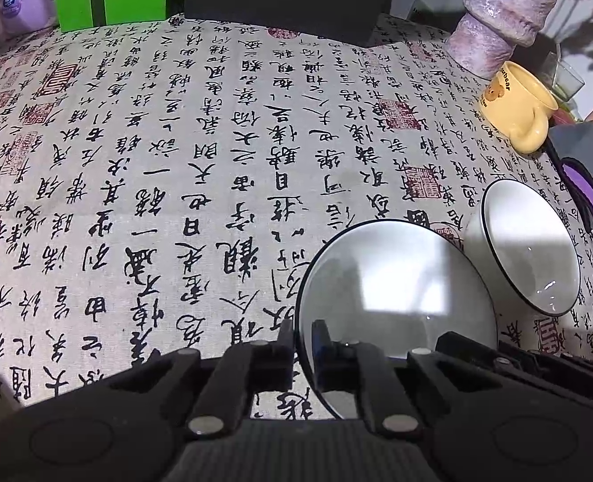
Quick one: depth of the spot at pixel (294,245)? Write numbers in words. twenty-three centimetres
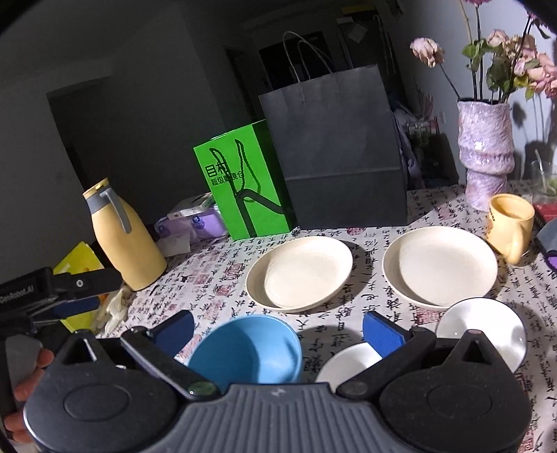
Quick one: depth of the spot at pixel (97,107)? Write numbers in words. two hundred forty-one centimetres
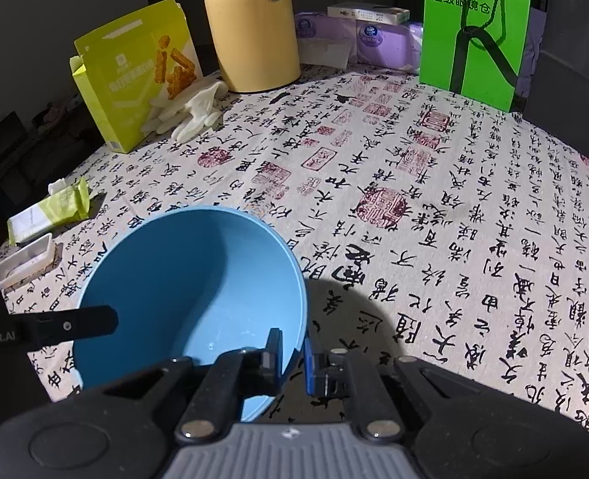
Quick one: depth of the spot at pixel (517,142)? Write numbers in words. thirty-six centimetres
